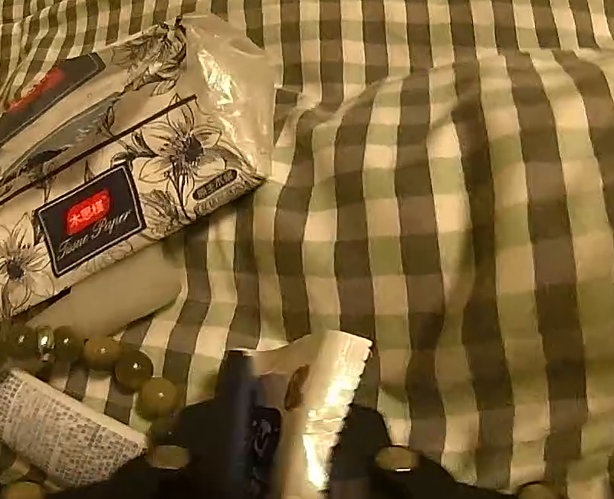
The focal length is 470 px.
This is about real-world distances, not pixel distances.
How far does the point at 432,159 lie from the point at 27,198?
0.128 metres

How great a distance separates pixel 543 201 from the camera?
0.097 m

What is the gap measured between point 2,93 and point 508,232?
30.4 cm

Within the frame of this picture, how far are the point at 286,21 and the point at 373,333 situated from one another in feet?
0.476

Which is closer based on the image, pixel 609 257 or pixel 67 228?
pixel 609 257

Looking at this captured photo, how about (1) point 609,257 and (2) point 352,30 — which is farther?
(2) point 352,30

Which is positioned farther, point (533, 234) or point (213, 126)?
point (213, 126)

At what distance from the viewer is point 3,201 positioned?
0.137 meters

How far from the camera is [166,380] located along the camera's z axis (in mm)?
132

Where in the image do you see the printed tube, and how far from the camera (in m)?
(57, 430), 0.121 m

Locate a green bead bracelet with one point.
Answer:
(98,351)

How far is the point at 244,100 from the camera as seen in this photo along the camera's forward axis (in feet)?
0.452

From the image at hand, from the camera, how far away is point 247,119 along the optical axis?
0.136 metres

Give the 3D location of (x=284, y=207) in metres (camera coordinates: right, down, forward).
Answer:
(-0.007, -0.012, 0.138)

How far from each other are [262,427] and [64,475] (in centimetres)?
7.5

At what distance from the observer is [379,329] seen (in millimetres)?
120

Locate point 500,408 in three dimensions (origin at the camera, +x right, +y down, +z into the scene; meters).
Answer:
(0.045, 0.036, 0.099)

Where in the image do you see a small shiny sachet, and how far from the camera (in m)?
(318, 399), 0.084 m

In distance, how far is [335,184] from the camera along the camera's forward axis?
0.438 feet

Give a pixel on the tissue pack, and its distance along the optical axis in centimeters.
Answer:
(119, 159), 13.6 centimeters

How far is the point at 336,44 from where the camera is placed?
0.611 feet
